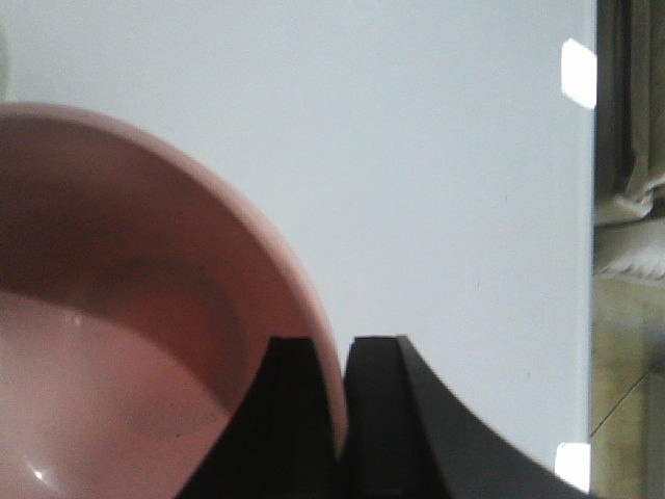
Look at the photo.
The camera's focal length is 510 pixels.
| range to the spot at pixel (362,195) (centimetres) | 37 |
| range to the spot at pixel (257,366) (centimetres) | 16 |
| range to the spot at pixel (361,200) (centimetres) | 37 |
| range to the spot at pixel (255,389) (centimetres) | 9 |
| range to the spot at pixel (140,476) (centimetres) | 15 |
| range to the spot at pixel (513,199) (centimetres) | 47 |
